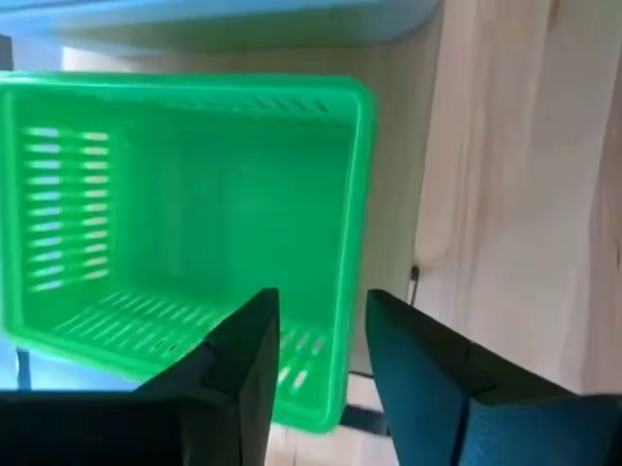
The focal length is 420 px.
1. Is the green basket near (179, 233) out past 38 cm from the camera? True or false?
false
2. For my depth test, please say which of the point at (494, 57) and the point at (88, 104) is the farther object.
the point at (494, 57)
3. What depth would a depth sensor at the camera report for the point at (200, 175) (cm)?
approx. 20.4 cm
4. Is the point at (143, 225) farther from the camera than the point at (607, 133), or is it the other way around?
the point at (607, 133)
5. Which is further off, the point at (494, 238) or the point at (31, 236)?
the point at (494, 238)
6. Estimate, in the real 3D scene, the distance from the green basket near (179, 233) to the point at (607, 133). In cm, please.
approx. 27.9 cm
